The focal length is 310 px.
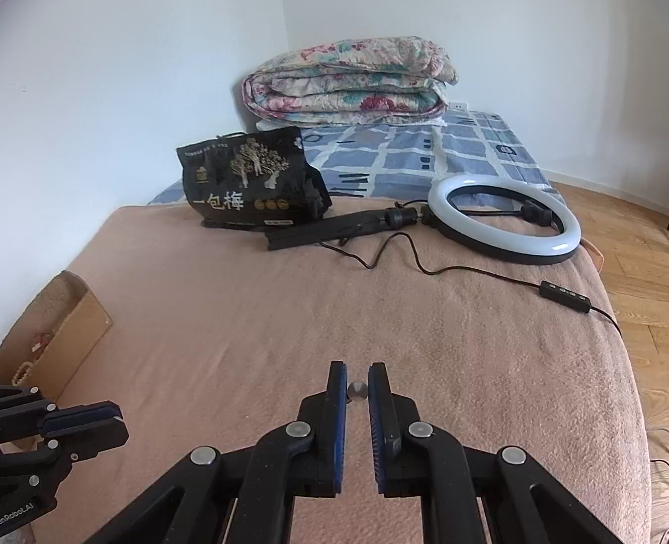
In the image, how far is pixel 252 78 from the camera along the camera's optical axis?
917mm

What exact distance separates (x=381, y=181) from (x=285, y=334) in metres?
0.394

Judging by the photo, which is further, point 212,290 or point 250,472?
point 212,290

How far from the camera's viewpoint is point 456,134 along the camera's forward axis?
2.775ft

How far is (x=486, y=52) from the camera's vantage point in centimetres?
98.7

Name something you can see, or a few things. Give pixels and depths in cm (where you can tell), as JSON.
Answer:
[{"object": "cardboard box", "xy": [59, 327]}, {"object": "small round bead", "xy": [357, 390], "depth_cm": 23.5}]

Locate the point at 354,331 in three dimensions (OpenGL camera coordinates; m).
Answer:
(0.019, -0.058, -0.294)

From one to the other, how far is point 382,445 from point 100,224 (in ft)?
2.677

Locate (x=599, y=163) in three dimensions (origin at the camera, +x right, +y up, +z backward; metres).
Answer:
(1.357, 0.594, -1.067)

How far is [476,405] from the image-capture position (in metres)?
0.214

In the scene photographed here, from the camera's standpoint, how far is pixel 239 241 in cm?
45.0

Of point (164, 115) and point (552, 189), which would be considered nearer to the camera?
point (552, 189)

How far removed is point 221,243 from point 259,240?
0.065 meters

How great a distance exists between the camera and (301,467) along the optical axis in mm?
67

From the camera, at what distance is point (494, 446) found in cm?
18.3

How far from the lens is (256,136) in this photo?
14.52 inches

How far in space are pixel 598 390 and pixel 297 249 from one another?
395 mm

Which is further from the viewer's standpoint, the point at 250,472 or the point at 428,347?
the point at 428,347
